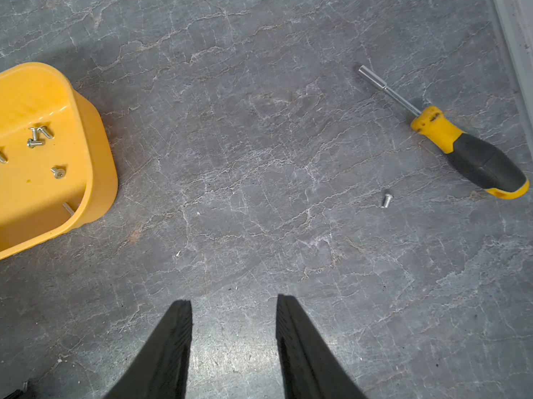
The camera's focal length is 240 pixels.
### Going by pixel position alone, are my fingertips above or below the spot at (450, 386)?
above

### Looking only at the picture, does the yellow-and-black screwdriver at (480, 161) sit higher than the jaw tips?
yes

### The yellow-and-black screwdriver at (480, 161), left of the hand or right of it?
right

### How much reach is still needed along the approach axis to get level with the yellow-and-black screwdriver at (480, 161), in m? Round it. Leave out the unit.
0.15

